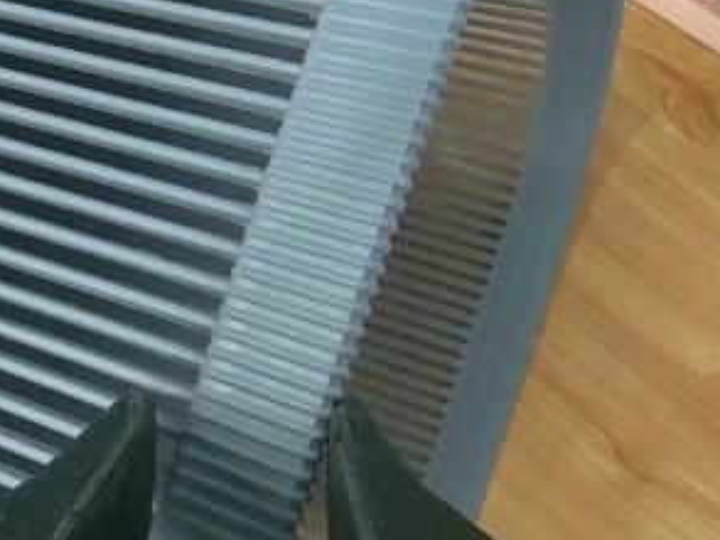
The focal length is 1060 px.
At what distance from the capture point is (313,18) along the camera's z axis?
5.78 inches

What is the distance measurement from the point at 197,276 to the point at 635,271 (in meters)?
0.262

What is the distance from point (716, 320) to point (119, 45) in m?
0.270

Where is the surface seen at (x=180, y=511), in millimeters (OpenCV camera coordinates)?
(-24, 32, 139)

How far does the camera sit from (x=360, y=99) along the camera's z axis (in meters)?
0.139

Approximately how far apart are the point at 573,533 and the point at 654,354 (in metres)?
0.067

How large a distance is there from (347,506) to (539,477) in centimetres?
27.6

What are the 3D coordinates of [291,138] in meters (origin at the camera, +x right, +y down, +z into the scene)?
(-0.009, -0.017, 0.140)

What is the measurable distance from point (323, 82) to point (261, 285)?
2.8 centimetres

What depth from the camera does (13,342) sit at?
0.483 ft

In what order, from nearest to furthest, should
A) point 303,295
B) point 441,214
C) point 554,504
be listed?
point 303,295, point 441,214, point 554,504

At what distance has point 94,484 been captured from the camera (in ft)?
0.340

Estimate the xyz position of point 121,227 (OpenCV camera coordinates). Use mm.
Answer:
(-34, -6, 147)

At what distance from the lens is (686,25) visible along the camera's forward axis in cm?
38.3

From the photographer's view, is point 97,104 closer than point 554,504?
Yes

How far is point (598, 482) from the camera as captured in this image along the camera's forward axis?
365mm

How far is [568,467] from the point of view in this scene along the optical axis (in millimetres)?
368

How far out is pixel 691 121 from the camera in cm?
38.0

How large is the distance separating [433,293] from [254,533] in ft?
0.486

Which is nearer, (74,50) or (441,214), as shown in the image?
(74,50)

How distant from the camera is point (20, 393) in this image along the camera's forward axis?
5.79 inches

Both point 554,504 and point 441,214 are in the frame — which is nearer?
point 441,214

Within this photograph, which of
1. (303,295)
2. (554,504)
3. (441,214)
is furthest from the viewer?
(554,504)
